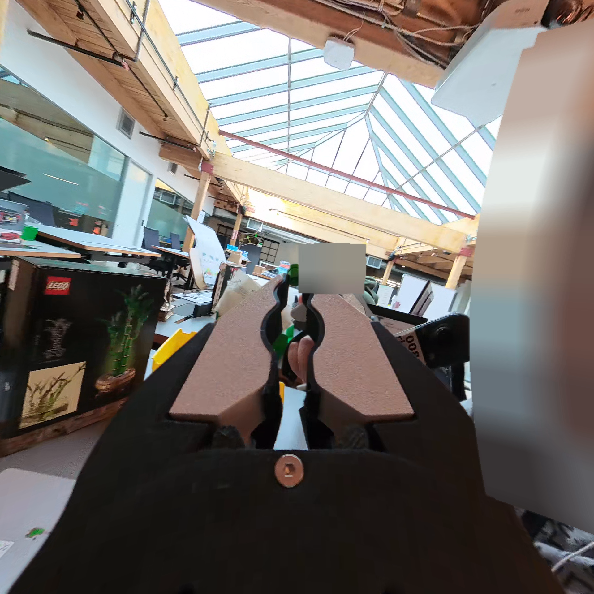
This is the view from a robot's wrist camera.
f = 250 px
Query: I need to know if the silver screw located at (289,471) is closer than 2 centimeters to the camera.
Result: no
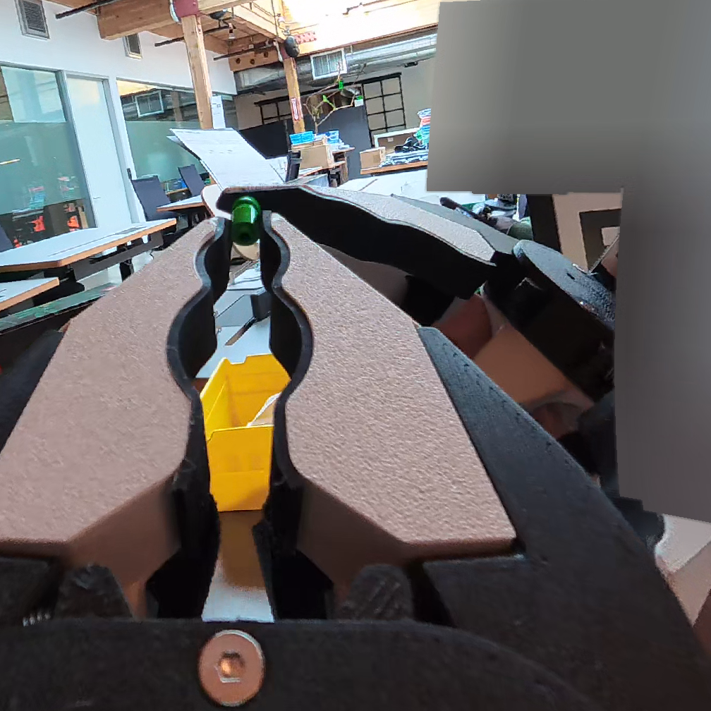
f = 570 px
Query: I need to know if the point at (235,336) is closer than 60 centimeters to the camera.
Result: no
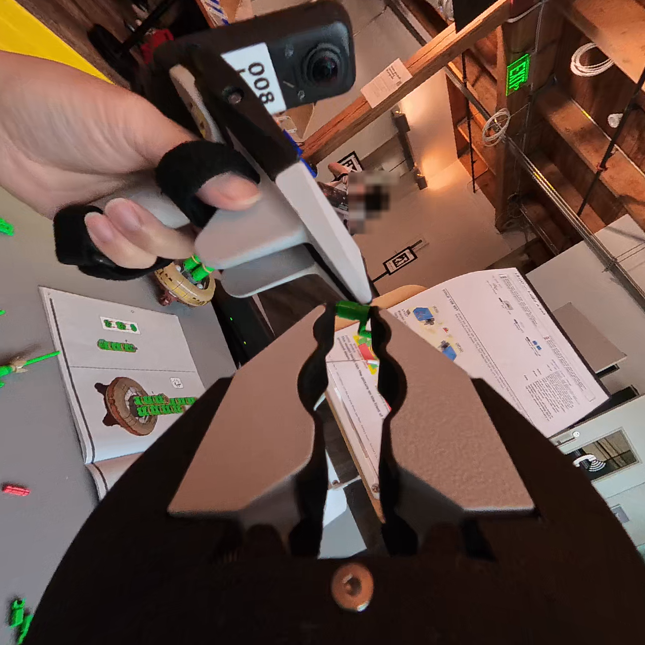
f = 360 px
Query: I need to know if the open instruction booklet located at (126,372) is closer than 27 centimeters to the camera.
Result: no
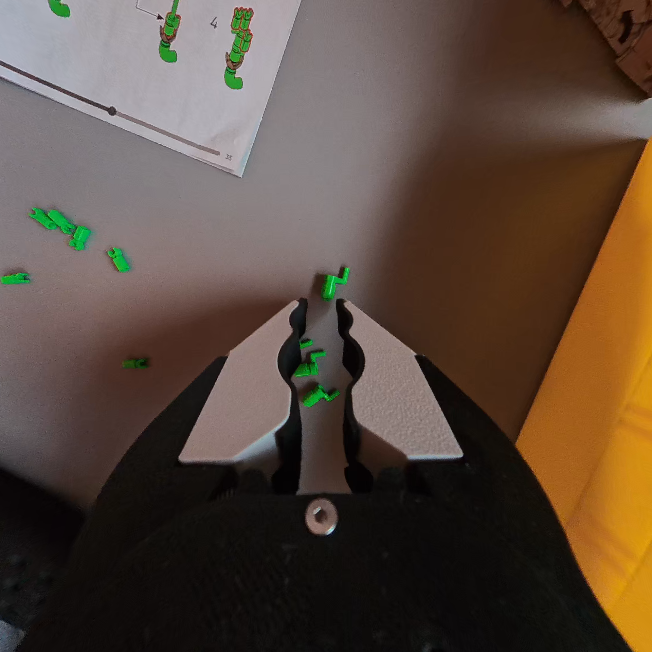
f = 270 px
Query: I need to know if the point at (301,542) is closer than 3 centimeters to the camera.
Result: no
